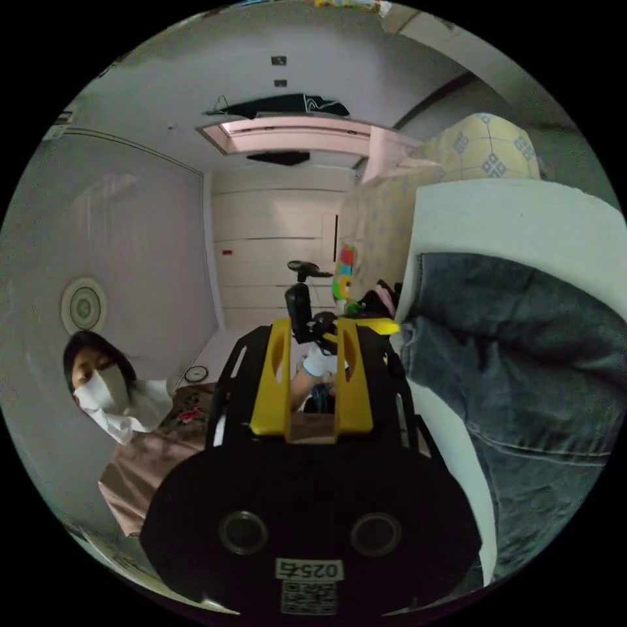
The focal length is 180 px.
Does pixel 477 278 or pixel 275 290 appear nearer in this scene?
pixel 477 278

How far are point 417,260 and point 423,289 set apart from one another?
0.175ft

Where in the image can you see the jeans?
(522, 352)

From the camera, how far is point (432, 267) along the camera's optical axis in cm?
26.0

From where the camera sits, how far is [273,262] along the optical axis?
2.90m

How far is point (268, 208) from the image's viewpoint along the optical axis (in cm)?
251.5

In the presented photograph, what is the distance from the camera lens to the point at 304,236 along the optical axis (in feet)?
9.06

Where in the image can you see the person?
(124, 405)

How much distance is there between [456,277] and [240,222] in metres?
3.12

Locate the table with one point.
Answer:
(522, 209)

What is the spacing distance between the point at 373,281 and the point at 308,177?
2.49 m

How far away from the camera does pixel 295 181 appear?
2.37m

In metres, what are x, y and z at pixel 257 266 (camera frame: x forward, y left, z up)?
(2.896, 0.975, 0.911)

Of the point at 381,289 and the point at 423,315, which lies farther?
the point at 381,289

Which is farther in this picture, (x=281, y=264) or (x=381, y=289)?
(x=281, y=264)

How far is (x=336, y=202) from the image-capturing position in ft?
8.42

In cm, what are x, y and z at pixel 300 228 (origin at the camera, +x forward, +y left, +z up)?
(270.4, 24.8, 146.7)

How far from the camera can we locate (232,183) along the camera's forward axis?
2268mm

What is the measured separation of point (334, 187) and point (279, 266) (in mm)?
1561

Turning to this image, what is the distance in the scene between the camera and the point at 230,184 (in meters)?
2.27
